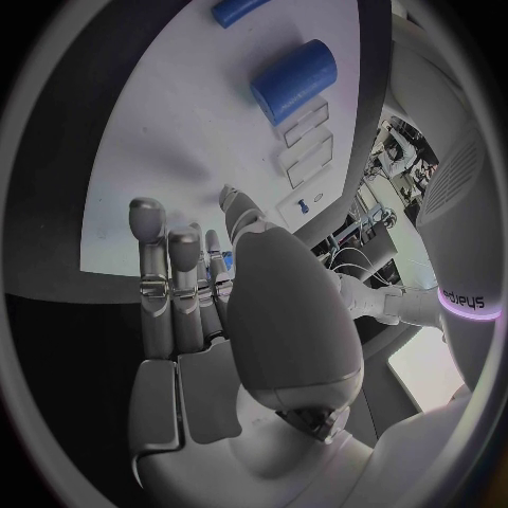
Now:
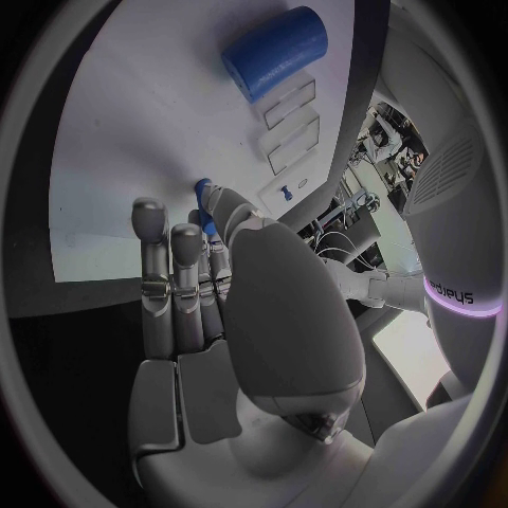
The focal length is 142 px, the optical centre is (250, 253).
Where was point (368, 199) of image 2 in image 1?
[384, 215]
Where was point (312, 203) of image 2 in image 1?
[328, 218]
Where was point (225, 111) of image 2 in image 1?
[251, 131]
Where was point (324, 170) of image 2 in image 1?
[339, 185]
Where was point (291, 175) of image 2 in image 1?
[308, 189]
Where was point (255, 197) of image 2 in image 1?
[274, 209]
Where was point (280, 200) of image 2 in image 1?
[297, 213]
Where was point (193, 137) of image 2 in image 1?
[223, 151]
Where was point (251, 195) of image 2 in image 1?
[270, 207]
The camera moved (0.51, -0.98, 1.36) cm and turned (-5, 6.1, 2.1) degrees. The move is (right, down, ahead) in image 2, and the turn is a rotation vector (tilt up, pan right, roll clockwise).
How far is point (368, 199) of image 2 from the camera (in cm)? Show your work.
Same point in image 1: (384, 215)
Lens distortion: too large to triangulate
Depth by eye ≈ 124.5 cm
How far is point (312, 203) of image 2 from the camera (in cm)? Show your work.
Same point in image 1: (328, 218)
Lens distortion: too large to triangulate
Depth by eye ≈ 44.2 cm
